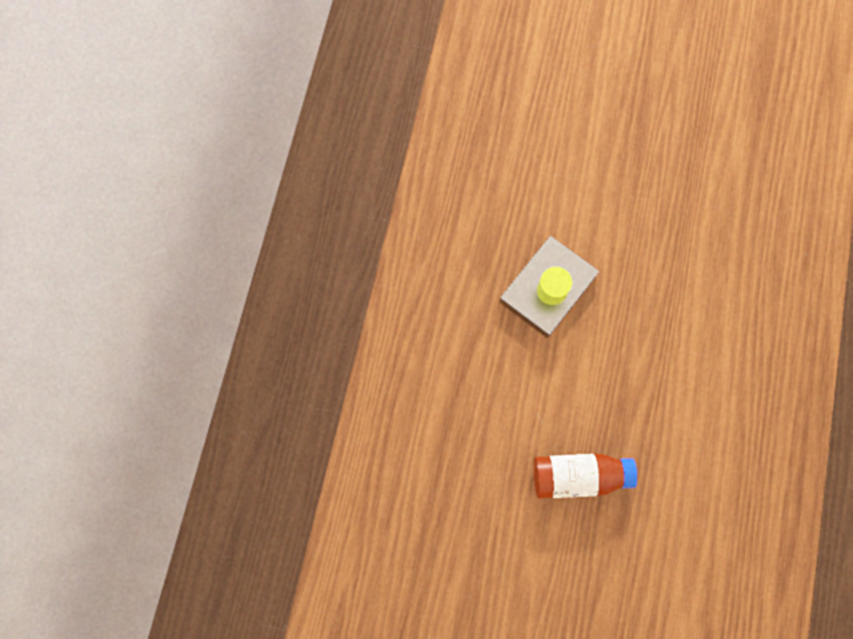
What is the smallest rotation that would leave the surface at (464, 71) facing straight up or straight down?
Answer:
Approximately 0°
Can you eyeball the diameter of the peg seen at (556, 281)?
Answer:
Approximately 3.4 cm
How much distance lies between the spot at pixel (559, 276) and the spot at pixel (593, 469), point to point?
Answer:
Approximately 20.5 cm
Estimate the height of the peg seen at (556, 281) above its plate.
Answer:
Approximately 3.1 cm
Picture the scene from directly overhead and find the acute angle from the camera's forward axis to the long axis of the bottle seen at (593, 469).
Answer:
Approximately 88°
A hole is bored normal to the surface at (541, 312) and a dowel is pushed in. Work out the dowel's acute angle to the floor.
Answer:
Approximately 90°
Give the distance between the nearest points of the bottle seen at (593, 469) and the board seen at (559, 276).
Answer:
Approximately 13.1 cm
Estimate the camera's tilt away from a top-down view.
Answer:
Approximately 15°
